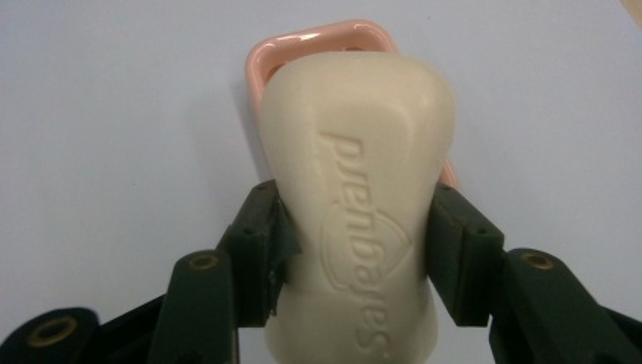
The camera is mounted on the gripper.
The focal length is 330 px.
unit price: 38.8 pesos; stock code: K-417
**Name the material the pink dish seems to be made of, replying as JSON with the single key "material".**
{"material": "plastic"}

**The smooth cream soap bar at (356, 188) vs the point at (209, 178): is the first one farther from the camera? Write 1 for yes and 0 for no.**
0

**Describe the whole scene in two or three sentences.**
A cream bar of soap with raised or engraved lettering is held between the two dark jaws of a gripper. Behind it is a glossy pink dish, partly hidden by the soap. The surface underneath is plain and pale.

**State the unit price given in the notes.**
38.8 pesos

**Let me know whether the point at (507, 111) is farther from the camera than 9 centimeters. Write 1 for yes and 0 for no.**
1

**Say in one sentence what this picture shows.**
A dark gripper holds a cream Safeguard soap bar above a pink dish on a pale surface.

